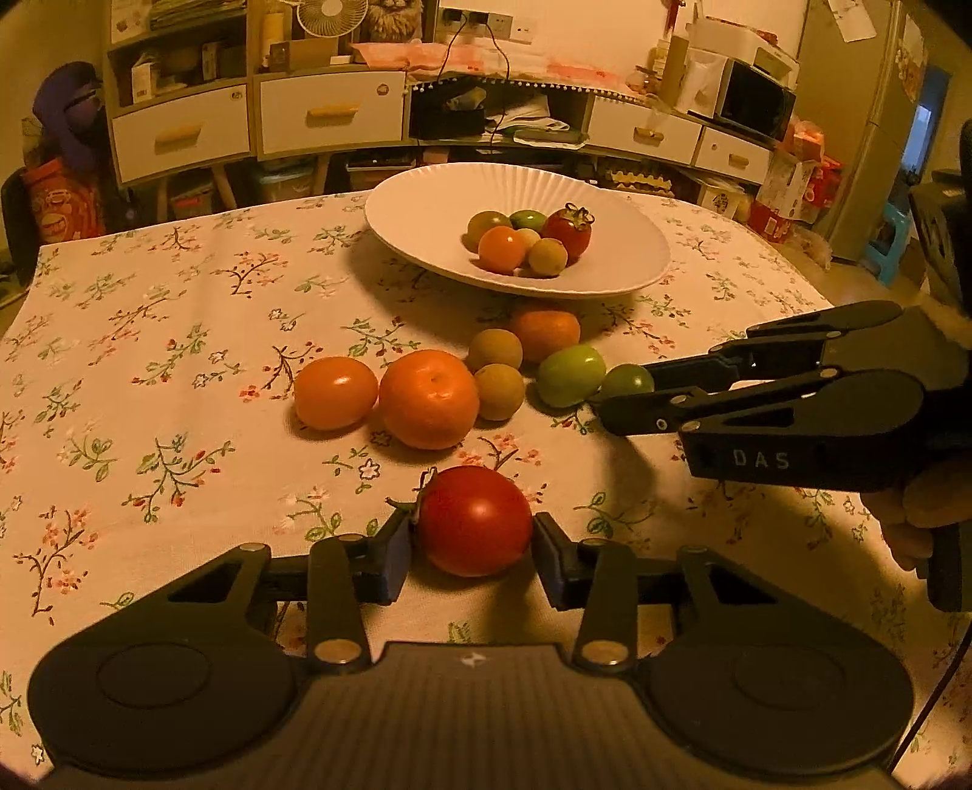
<question>If the photo is cropped starting at the lower edge, would the orange tomato at 336,392 be removed before the large red tomato at 474,519?</question>
<answer>No</answer>
<question>Discarding the one that sits higher in the picture, which of the orange tomato at 336,392 or the large red tomato at 474,519 is kept?</question>
<answer>The large red tomato</answer>
